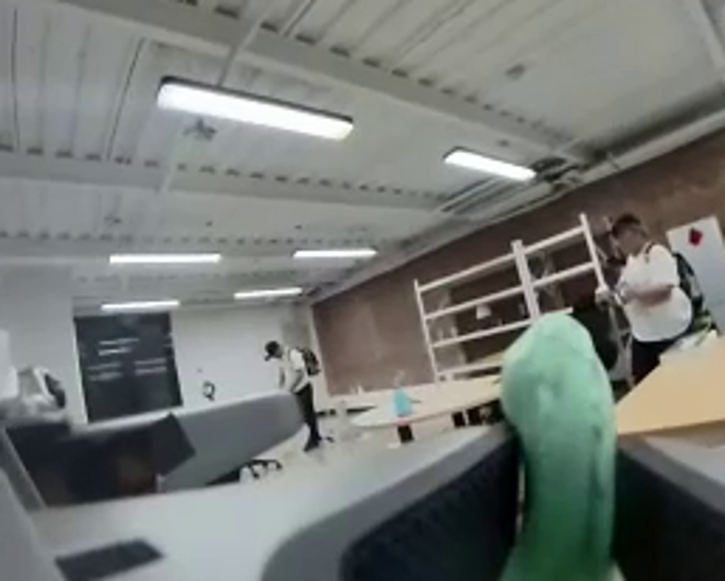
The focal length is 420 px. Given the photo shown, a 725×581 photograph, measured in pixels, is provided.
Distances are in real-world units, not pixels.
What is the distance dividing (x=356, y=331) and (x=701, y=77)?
581.8 cm

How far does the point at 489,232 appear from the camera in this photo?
5.621 meters

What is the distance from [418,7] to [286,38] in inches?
31.45

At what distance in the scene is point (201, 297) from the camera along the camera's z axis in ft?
21.826

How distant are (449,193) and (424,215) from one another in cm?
44.7

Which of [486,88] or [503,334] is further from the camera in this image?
[503,334]

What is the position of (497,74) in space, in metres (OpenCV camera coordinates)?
(0.921, -1.650, 2.904)

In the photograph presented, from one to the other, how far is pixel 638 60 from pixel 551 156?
1.821 metres

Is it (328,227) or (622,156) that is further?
(328,227)

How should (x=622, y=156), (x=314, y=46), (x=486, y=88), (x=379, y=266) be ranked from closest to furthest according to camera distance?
(x=314, y=46), (x=486, y=88), (x=622, y=156), (x=379, y=266)

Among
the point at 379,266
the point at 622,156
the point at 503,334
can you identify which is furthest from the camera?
the point at 379,266

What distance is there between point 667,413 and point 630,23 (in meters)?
2.779

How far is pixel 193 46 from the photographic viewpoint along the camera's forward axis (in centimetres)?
223.3

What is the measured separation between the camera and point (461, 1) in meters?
2.128

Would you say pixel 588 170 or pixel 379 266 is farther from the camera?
pixel 379 266

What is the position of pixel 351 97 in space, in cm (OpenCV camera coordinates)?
(-15.8, -140.3, 312.0)

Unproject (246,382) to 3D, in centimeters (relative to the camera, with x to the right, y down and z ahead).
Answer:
(-171.1, 132.4, 679.5)

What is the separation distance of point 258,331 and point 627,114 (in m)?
5.966

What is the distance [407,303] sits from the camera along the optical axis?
679.6cm

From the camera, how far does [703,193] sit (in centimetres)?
343.4

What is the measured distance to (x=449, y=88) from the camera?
3083 millimetres

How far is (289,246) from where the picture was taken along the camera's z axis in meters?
6.163

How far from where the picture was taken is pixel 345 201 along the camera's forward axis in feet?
16.166
